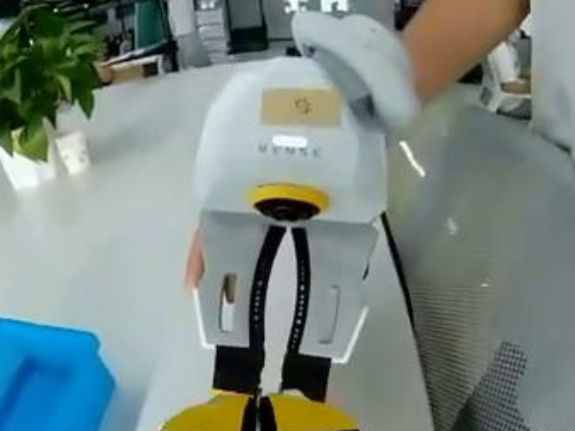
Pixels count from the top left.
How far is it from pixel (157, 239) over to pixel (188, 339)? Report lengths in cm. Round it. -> 16 centimeters
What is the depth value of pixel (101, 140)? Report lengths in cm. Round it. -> 77 centimeters
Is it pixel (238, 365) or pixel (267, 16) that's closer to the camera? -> Pixel (238, 365)
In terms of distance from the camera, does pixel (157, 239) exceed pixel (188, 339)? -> Yes
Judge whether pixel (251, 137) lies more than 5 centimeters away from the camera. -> Yes
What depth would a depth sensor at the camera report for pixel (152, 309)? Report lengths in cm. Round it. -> 30 centimeters
